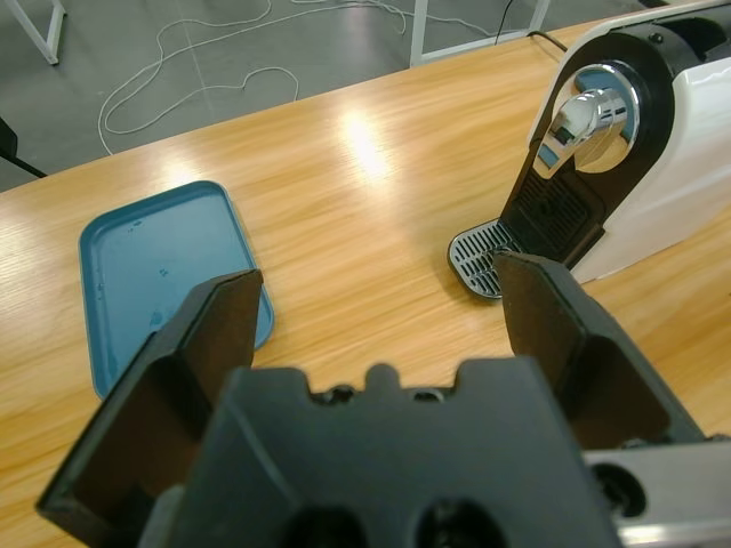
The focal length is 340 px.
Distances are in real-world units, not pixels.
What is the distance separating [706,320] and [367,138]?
0.433 meters

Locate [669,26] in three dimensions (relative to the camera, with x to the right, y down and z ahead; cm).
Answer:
(17.4, -15.8, 18.9)

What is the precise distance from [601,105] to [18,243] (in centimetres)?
58.8

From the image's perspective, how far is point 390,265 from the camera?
1.208 ft

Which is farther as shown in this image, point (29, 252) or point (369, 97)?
point (369, 97)

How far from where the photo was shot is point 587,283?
354mm

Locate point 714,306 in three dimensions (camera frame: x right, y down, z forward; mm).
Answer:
(347, 10, 338)

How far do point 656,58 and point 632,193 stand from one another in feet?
0.251

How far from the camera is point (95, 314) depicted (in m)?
0.343

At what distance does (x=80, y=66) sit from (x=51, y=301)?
237.1 cm

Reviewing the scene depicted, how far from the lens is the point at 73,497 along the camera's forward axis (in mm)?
50

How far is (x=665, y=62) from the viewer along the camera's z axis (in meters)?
0.171

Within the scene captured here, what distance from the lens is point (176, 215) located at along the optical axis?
402 mm

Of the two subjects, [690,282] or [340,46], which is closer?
[690,282]

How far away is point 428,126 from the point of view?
46.5 cm

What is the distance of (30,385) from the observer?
31.5 centimetres

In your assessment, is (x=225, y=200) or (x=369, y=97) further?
(x=369, y=97)

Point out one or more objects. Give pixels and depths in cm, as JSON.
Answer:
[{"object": "spout", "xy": [584, 120], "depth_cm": 20.3}, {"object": "drip tray", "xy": [480, 257], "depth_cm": 34.1}]
